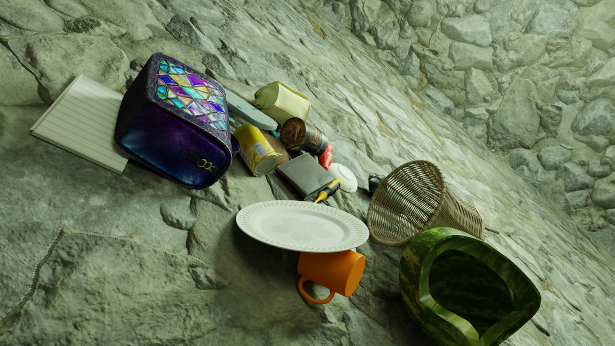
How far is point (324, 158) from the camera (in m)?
1.162
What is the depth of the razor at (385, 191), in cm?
122.4
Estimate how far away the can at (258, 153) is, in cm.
95.9
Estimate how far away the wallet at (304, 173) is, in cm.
102.7
